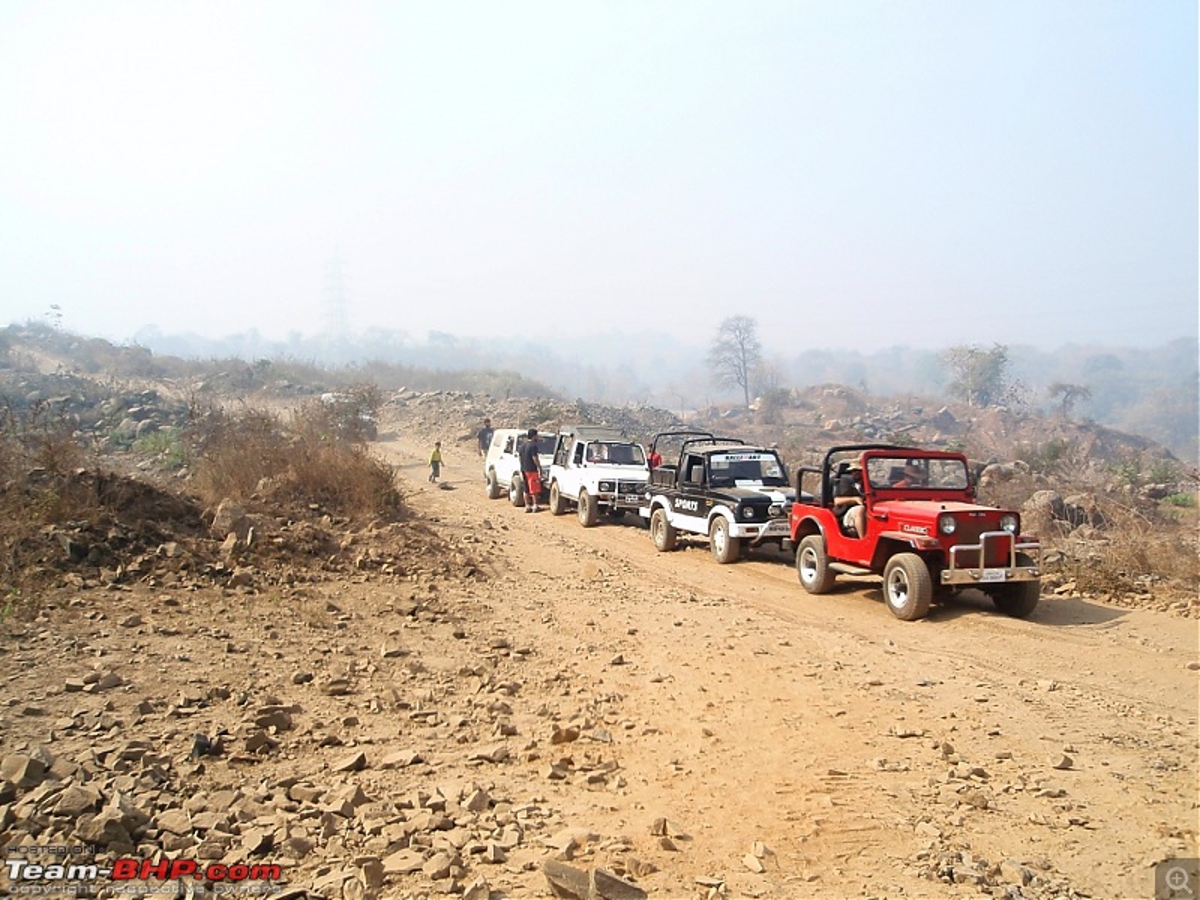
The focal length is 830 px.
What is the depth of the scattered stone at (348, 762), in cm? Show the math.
Endpoints: (334, 772), (366, 756)
Real size ≈ 21.9 cm
Size in pixels = √((366 - 334)² + (772 - 756)²) = 36 px
Distance from the camera = focal length · real size / size in pixels = 830 · 21.9 / 36 = 504.9 cm
